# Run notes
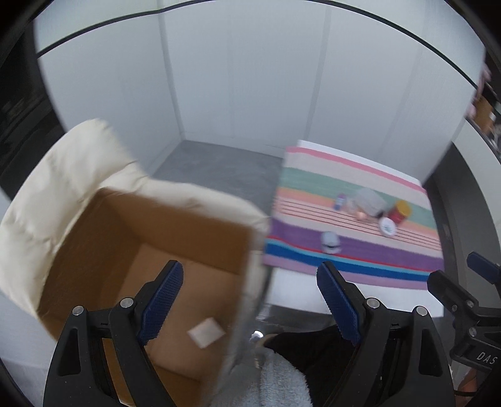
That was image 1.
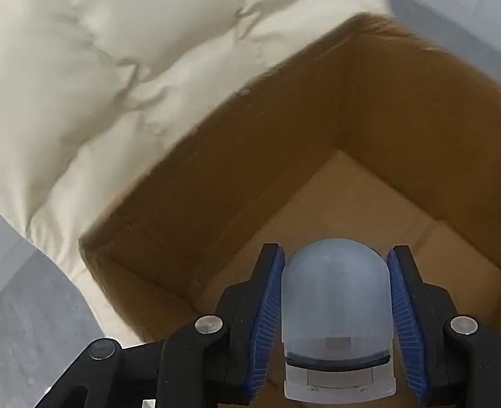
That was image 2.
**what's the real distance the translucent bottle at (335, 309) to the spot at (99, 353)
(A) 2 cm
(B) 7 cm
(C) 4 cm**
B

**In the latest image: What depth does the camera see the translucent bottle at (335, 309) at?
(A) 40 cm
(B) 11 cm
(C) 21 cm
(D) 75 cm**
B

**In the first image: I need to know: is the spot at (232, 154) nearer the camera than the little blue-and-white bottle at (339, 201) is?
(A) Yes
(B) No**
B

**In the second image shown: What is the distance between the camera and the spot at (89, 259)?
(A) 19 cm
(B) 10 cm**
A

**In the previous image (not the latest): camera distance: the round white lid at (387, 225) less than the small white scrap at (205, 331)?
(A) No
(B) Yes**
A

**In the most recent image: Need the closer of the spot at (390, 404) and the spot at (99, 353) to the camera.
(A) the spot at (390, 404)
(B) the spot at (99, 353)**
B

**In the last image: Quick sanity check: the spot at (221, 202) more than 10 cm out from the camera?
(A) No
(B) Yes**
B

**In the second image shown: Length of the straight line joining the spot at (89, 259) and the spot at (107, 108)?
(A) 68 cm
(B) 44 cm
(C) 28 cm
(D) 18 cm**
D

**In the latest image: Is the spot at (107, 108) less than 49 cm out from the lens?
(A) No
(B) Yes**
B

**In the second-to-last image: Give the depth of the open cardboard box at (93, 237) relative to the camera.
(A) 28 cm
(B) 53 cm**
A

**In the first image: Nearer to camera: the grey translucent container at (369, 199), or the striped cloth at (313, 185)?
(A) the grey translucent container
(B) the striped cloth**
A

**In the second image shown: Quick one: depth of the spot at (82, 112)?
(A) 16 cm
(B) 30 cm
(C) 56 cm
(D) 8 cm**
B

